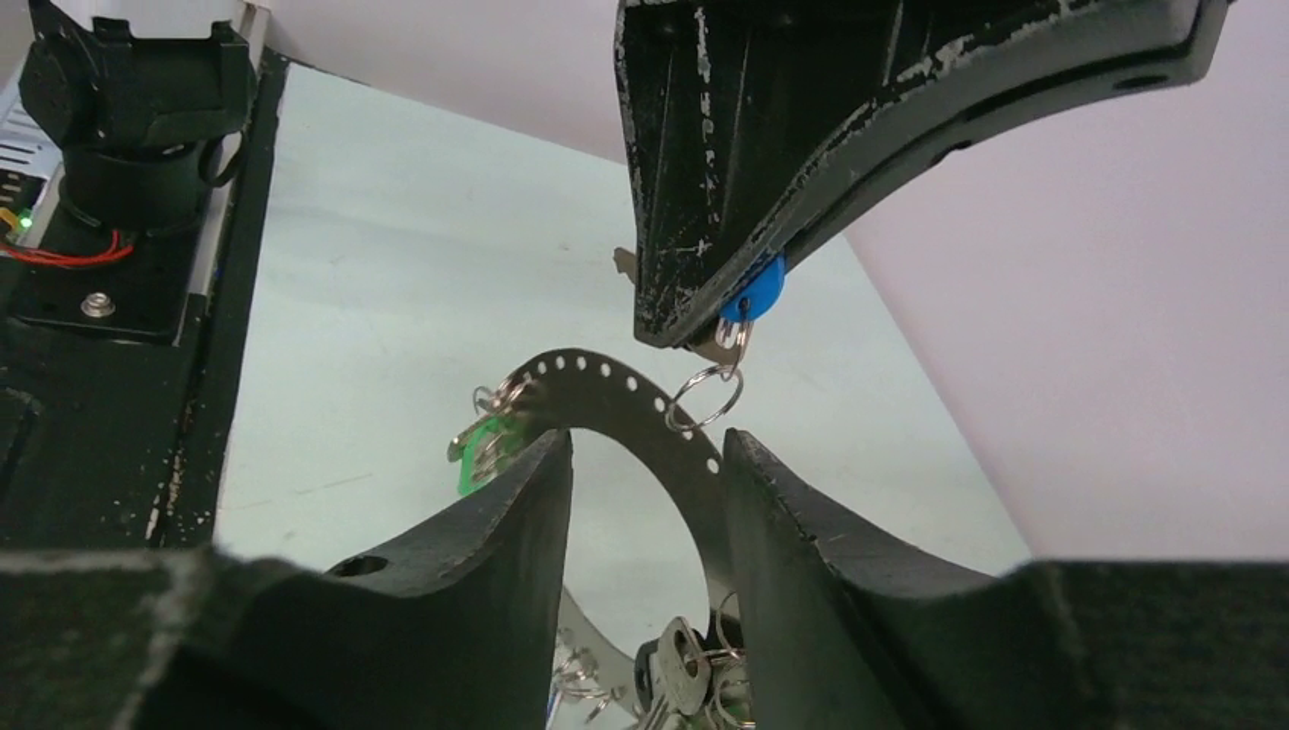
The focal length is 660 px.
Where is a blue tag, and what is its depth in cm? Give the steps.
Position in the image: (763, 292)
Endpoints: (733, 321), (785, 270)
Apparent span = sqrt((785 - 733)^2 + (321 - 270)^2) = 73 px
True span: about 1.7 cm
Depth = focal length * true span / apparent span = 660 * 1.7 / 73 = 15.4 cm
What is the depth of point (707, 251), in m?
0.148
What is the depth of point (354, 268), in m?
0.471
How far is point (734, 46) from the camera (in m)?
0.129
